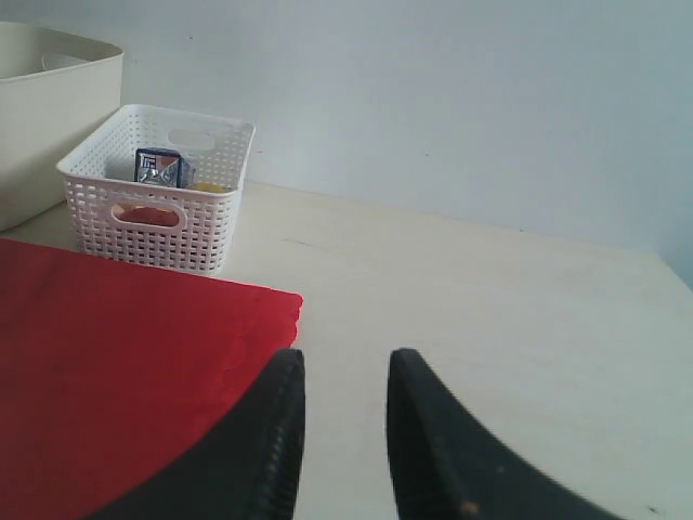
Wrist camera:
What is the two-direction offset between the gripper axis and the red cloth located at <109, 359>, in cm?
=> 16.2 cm to the left, then 13.5 cm down.
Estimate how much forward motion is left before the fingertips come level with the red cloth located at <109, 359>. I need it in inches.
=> 8.7 in.
